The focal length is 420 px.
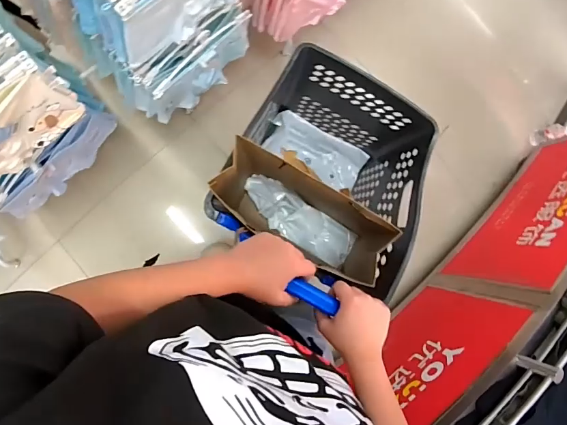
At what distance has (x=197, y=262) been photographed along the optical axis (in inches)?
17.45

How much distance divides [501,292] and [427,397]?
28.3cm

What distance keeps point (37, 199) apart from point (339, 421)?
818mm

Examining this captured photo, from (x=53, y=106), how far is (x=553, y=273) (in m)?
1.030

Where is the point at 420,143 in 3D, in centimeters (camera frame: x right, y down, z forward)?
(33.3, -16.0, 96.4)

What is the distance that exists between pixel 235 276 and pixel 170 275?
76 mm

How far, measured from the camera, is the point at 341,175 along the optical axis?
132.7 centimetres

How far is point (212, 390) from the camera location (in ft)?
0.738

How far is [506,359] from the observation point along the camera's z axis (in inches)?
28.57

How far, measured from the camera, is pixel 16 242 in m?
1.172

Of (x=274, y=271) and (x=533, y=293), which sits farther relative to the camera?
(x=533, y=293)

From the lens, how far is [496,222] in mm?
1228

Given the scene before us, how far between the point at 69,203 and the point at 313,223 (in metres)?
0.769

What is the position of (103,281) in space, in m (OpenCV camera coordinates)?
(-0.165, 0.066, 0.363)

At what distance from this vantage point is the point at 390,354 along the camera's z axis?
3.408 feet

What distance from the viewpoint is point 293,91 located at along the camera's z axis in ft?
3.740

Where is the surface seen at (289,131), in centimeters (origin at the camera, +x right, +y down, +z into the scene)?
(2.3, -24.3, 126.6)

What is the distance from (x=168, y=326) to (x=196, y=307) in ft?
0.192

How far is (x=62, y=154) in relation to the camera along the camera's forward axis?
0.779 meters
